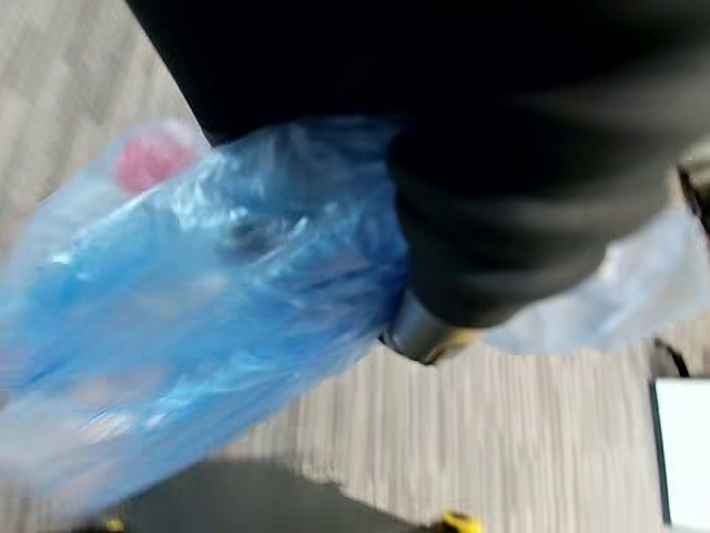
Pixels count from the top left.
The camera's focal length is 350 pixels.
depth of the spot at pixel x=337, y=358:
0.102 m
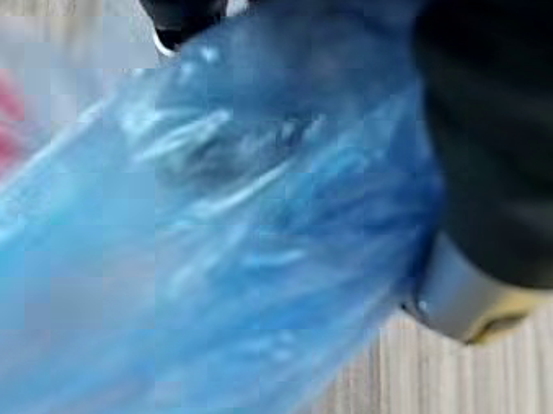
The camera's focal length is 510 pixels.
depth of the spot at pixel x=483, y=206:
0.066 m
